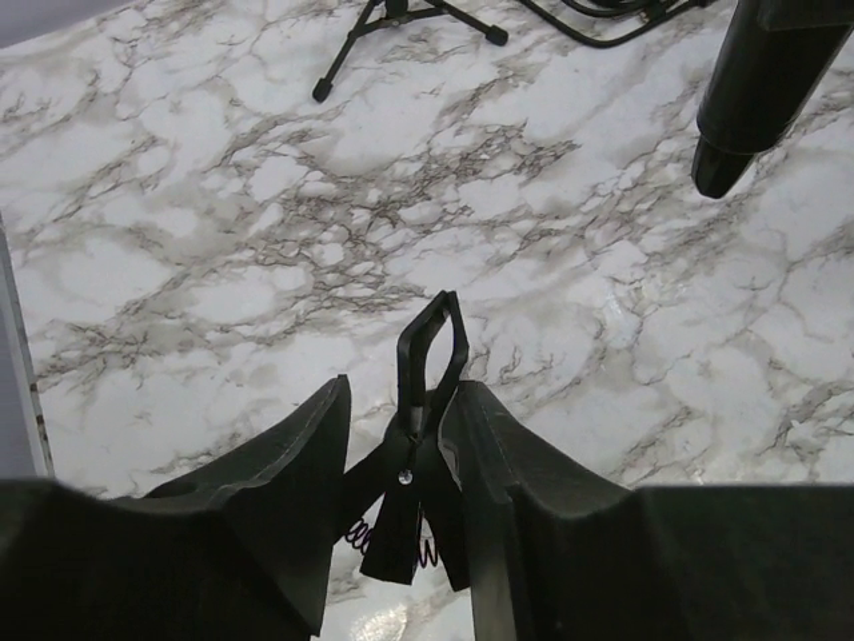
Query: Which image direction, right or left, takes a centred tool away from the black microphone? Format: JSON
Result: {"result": "left"}
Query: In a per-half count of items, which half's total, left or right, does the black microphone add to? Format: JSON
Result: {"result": "right"}
